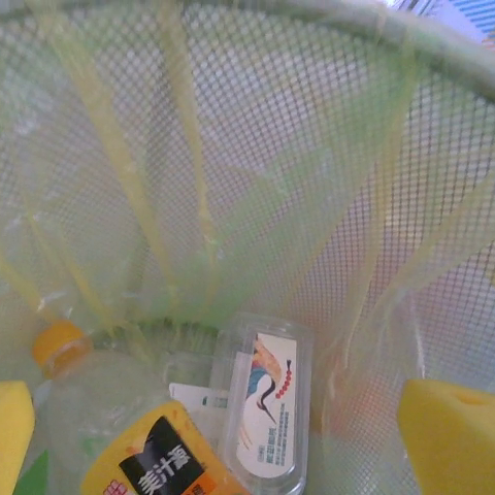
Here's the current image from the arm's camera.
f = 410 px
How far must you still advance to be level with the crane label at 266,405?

Close to 93 mm.

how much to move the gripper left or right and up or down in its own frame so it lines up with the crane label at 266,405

It's 30 mm right and 102 mm down in the gripper's frame.

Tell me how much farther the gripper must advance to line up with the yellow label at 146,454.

55 mm forward.

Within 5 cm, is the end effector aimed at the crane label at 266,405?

No.

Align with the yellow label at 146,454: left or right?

From what I can see, left.

